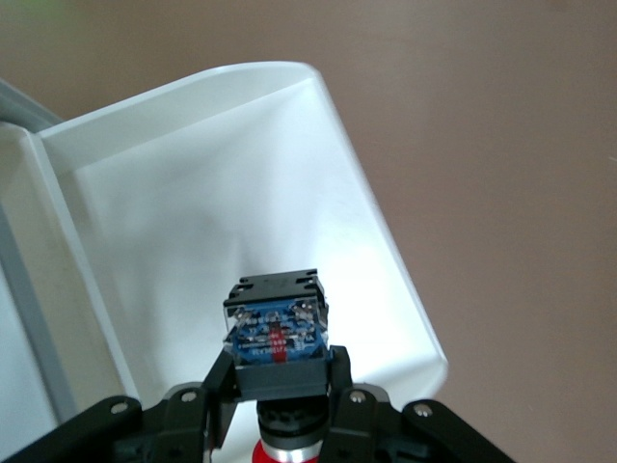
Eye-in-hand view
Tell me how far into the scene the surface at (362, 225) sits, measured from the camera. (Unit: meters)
The depth is 0.300m.

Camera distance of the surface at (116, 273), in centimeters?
About 29.8cm from the camera.

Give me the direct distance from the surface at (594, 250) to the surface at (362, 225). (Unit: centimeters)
Roughly 33.4cm.

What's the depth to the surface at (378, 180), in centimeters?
Approximately 44.2cm.

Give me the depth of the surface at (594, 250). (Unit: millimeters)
Approximately 444mm.

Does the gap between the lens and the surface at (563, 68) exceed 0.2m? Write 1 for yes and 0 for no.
1

